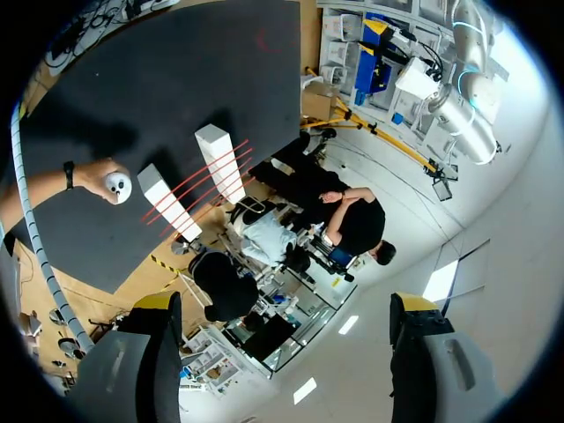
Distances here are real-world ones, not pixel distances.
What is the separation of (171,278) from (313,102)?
2491 mm

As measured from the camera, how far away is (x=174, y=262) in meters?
1.822

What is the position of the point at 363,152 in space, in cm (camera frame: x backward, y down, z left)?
(-239.6, -90.8, -110.5)

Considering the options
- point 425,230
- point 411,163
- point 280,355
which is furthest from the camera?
point 280,355

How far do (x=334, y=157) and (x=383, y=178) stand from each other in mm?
888

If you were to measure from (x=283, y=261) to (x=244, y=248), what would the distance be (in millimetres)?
344

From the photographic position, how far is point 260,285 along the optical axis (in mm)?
1949

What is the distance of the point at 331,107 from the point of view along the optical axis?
1410mm

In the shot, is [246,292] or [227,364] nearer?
[246,292]

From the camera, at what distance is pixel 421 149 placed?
1.352 m

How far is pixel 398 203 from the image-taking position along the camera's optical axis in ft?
8.284

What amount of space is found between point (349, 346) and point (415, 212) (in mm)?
2669

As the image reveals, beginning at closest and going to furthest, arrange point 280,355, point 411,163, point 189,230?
point 189,230, point 411,163, point 280,355

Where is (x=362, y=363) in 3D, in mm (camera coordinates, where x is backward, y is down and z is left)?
(-1869, 2132, -1098)

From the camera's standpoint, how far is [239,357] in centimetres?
354.8

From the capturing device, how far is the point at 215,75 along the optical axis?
0.392 m

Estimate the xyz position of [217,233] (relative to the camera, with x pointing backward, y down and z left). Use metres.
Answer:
(-2.196, 0.231, 0.860)

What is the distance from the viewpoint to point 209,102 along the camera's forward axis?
0.444 m

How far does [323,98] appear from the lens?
1336 mm

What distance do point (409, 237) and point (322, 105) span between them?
268.6cm

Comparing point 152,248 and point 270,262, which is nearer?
point 152,248

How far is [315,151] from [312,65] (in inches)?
49.35

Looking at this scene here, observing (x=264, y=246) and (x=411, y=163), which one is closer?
(x=264, y=246)
